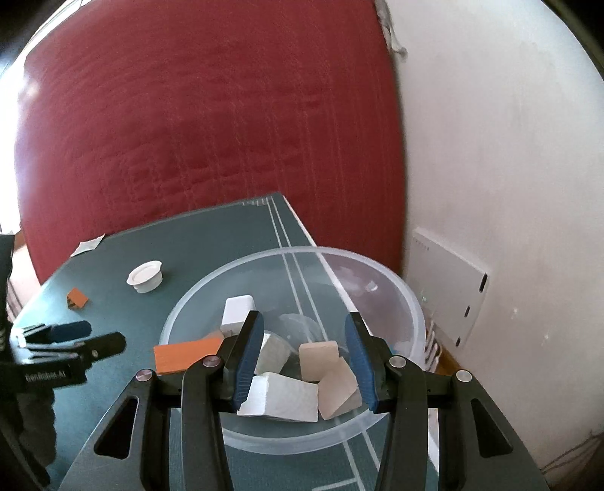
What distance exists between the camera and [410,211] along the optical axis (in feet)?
2.779

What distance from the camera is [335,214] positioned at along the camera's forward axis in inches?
31.10

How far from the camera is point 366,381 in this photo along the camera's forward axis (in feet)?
0.238

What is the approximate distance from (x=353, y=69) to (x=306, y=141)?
0.323 metres

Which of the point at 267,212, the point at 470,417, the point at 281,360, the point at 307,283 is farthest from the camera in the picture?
the point at 267,212

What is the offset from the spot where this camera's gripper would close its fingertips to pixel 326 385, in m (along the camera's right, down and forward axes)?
(0.013, 0.051, 0.009)

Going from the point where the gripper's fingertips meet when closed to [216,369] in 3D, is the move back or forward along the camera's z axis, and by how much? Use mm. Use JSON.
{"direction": "back", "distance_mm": 59}

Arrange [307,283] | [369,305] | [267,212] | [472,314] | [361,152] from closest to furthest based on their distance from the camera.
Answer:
[369,305]
[307,283]
[267,212]
[472,314]
[361,152]

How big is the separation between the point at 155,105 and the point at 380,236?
92.5 cm

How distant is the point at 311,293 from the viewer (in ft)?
0.809

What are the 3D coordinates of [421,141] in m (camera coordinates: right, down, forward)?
(0.405, -0.393, 0.668)

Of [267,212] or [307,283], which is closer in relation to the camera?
[307,283]

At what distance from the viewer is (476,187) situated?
50.4cm

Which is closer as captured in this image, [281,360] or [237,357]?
[237,357]

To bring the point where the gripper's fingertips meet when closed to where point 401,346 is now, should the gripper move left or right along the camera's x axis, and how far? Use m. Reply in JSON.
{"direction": "right", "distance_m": 0.072}

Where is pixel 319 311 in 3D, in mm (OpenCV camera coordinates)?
(15, 55, 223)

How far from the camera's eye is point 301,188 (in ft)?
2.383

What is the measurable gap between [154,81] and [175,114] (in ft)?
0.527

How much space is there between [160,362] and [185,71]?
77.6cm

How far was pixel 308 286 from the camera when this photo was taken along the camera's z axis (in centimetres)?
25.6

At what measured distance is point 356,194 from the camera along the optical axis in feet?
2.553

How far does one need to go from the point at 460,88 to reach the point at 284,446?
2.590 ft

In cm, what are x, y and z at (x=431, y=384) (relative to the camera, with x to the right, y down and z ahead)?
(4.6, 4.7, 6.6)

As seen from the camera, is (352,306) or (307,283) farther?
(307,283)

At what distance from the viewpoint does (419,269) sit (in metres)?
0.847

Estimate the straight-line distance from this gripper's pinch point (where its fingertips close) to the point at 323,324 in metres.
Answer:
0.084

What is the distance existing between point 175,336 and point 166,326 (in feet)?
0.046
